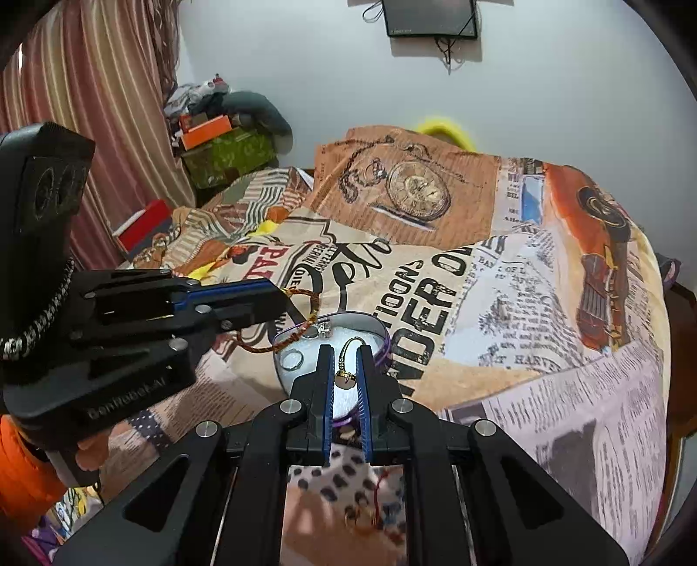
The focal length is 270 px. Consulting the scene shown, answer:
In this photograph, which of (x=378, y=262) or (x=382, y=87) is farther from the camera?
(x=382, y=87)

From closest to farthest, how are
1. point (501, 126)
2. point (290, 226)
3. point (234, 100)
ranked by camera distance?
point (290, 226) → point (501, 126) → point (234, 100)

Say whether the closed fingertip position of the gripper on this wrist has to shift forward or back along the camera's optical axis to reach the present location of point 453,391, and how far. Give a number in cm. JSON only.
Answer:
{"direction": "forward", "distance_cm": 5.8}

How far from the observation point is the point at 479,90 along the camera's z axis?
0.825m

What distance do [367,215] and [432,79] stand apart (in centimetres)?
99.4

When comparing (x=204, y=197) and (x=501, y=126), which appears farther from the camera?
(x=204, y=197)

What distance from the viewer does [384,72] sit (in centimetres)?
96.7

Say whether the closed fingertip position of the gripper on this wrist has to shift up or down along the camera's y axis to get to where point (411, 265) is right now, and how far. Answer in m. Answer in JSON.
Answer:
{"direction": "up", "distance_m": 0.061}

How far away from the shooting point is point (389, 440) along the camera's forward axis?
0.068 metres

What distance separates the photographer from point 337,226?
18.69 inches

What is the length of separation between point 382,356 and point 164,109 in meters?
2.010

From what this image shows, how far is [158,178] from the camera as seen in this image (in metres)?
1.323

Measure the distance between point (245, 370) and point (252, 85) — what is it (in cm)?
176.9

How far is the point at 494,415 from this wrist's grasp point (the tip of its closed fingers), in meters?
0.121

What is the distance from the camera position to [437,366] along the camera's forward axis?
21.7cm

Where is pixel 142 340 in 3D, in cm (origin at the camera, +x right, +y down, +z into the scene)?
(-7.6, 2.0, 8.2)

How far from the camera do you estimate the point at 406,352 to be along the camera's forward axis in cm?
23.4

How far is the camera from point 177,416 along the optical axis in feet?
0.673

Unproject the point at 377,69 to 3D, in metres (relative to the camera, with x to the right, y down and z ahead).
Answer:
(0.181, -1.047, 0.964)

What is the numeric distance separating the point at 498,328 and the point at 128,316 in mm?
287

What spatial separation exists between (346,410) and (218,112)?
1557mm

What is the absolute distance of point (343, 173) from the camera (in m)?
0.493

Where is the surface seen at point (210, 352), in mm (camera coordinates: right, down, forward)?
(-136, 68, 256)

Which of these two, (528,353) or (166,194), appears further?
(166,194)

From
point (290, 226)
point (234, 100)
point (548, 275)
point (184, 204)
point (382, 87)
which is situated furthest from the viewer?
point (184, 204)

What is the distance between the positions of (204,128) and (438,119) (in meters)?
1.188

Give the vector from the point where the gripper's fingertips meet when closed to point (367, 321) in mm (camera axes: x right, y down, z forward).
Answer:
(23, -8, 101)
